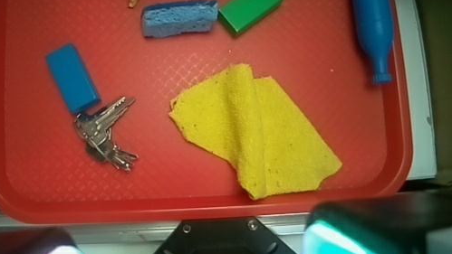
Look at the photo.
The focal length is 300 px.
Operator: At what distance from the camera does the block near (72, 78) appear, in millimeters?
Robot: It's about 276 mm away.
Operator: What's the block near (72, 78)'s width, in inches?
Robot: roughly 1.3 in
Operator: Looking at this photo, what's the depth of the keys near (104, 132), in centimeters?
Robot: Maybe 27.8 cm.
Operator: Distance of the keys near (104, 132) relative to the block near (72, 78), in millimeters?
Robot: Around 59 mm.
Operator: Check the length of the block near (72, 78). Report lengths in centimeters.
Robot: I'd put the block near (72, 78) at 6.4 cm.
